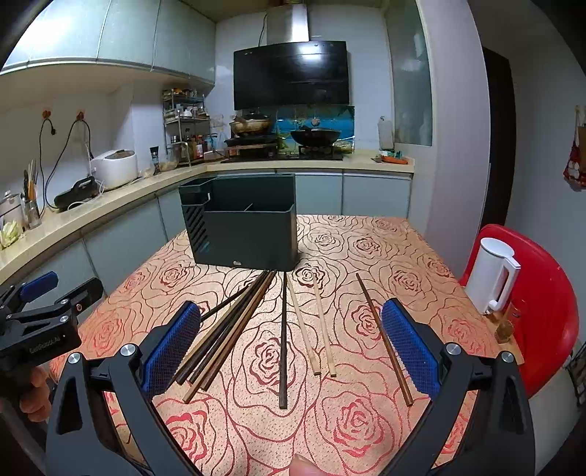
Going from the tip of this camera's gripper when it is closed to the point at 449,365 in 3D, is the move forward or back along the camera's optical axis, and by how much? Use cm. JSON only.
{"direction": "back", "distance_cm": 7.4}

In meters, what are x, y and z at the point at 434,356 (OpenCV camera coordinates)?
(0.053, 0.043, 0.062)

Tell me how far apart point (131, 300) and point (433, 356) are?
1.425ft

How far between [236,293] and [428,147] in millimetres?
997

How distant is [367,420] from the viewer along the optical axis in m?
0.16

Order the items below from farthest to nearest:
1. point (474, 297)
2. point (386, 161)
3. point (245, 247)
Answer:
1. point (386, 161)
2. point (474, 297)
3. point (245, 247)

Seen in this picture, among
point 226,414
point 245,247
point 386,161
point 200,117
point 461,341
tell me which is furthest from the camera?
point 200,117

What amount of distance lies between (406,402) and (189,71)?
187.6cm

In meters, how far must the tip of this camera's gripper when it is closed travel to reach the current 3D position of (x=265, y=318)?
0.19

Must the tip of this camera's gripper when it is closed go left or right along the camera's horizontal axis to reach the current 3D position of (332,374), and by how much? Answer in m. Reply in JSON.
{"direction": "right", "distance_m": 0.044}

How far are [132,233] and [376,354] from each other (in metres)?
0.92

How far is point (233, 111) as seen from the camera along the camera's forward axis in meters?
1.59

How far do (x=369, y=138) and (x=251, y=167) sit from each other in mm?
936

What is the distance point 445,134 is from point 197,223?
96.2 cm

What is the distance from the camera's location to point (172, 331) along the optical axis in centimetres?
8.0

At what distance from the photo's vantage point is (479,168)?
2.320ft

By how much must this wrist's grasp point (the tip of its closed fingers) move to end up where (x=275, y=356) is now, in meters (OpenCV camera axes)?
(-0.020, 0.101, 0.112)

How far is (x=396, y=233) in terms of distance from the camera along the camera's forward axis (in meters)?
0.54

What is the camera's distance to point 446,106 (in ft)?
2.11

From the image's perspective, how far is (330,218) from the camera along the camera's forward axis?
2.109ft

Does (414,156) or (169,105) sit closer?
(414,156)

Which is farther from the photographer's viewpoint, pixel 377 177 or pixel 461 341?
pixel 377 177

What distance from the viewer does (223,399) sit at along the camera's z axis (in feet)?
0.61

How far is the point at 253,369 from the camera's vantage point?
223 mm

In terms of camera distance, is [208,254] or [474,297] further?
[474,297]

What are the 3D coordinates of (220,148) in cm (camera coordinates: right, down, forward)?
(-55.1, -71.5, 159.7)

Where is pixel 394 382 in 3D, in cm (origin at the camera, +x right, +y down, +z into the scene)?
(11.3, 15.6, 19.3)
